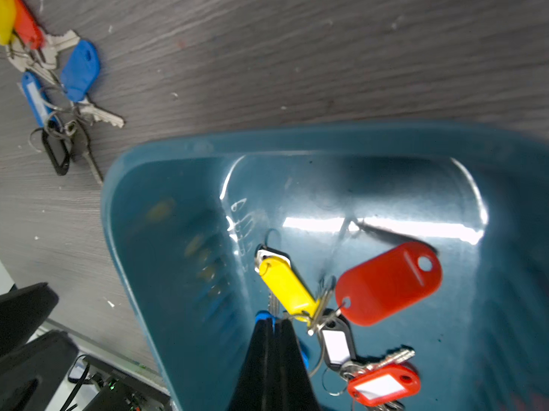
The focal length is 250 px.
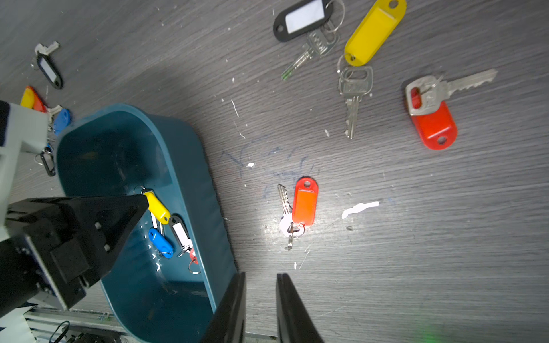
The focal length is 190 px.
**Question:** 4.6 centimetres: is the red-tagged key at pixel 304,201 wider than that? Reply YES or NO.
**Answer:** NO

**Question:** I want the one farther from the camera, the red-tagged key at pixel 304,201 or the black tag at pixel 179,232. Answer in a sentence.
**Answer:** The black tag sits farther back.

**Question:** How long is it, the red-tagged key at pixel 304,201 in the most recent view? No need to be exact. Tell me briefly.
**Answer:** Around 5 centimetres, longest side.

